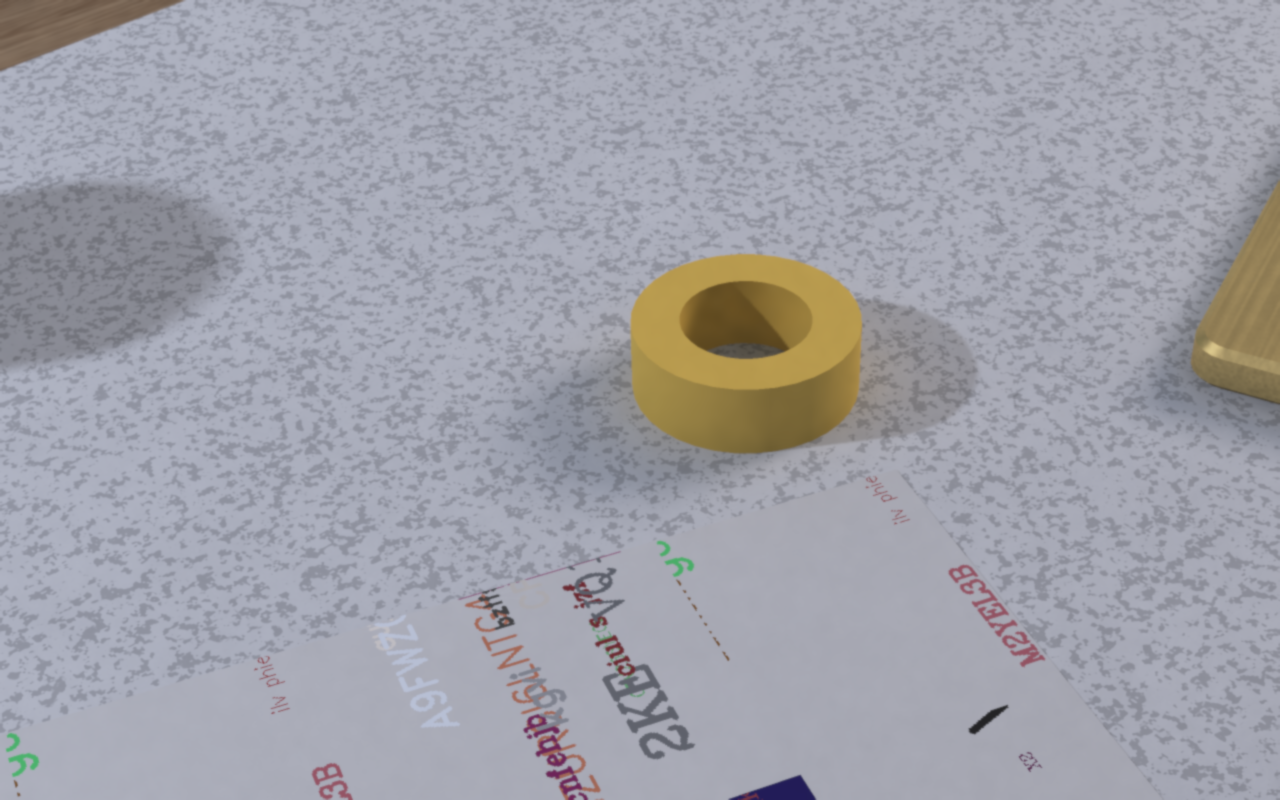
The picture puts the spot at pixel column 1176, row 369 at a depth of 53.4 centimeters.
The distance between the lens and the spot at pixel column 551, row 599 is 47.4 centimeters.
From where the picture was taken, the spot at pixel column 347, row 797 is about 43.0 centimeters away.
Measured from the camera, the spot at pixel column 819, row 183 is 60.5 centimeters away.
